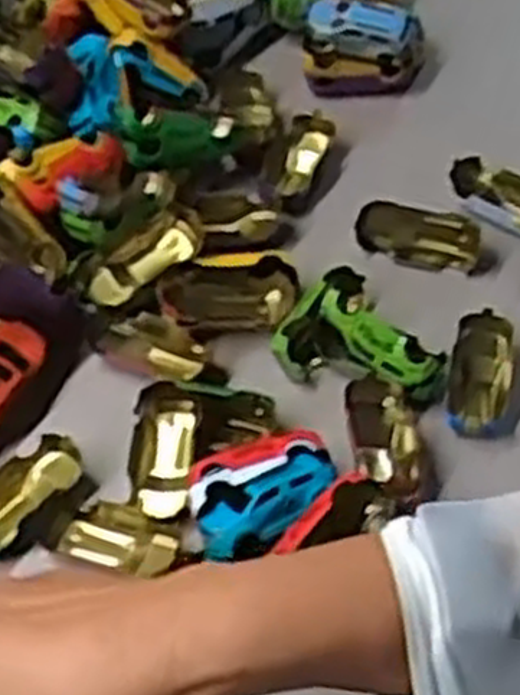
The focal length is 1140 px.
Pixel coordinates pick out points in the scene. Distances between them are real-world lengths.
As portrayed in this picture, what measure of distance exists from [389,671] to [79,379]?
0.253m

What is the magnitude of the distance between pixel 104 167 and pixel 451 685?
0.352 metres

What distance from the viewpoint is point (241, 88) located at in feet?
2.237

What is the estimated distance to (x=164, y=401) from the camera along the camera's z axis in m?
0.530

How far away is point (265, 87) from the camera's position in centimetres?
68.1

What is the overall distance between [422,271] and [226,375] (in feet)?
0.378

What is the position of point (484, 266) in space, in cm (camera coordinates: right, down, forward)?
(11.5, -4.1, 58.3)

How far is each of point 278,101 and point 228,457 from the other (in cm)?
26.8

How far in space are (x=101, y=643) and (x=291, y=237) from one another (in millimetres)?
320

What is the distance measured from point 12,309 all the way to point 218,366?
10.1cm

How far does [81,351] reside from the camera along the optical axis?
566 millimetres

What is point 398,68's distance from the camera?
0.668 m

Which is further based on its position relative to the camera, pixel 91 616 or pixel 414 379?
pixel 414 379

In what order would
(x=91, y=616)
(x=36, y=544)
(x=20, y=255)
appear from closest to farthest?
(x=91, y=616)
(x=36, y=544)
(x=20, y=255)

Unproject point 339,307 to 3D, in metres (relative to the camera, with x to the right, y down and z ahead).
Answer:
(0.037, -0.018, 0.530)

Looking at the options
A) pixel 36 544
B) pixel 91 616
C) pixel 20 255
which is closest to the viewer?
pixel 91 616

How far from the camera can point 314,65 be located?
67.3cm

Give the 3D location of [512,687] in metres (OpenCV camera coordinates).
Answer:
(0.084, 0.113, 0.366)

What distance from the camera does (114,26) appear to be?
677 millimetres

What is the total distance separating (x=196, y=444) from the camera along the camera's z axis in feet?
1.737

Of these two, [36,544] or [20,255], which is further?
[20,255]

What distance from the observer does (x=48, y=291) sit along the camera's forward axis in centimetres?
55.2
